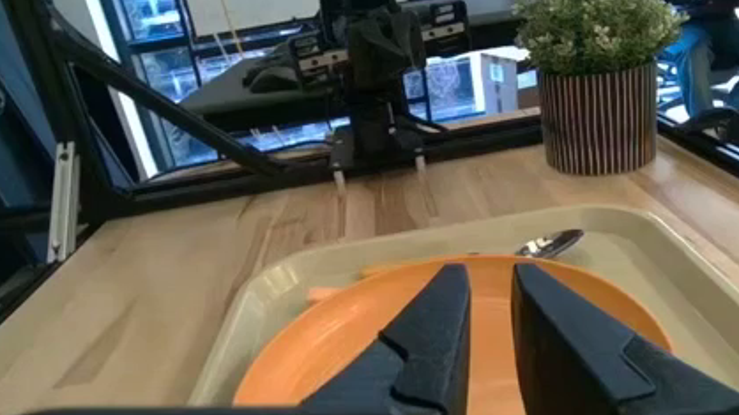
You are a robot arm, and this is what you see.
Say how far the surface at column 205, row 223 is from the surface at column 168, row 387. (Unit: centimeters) 31.0
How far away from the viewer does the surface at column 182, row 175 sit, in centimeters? 86.8
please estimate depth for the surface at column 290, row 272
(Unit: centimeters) 51.7
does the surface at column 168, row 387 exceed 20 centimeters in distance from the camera yes
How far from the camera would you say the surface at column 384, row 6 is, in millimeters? 579
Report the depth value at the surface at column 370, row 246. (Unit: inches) 20.6
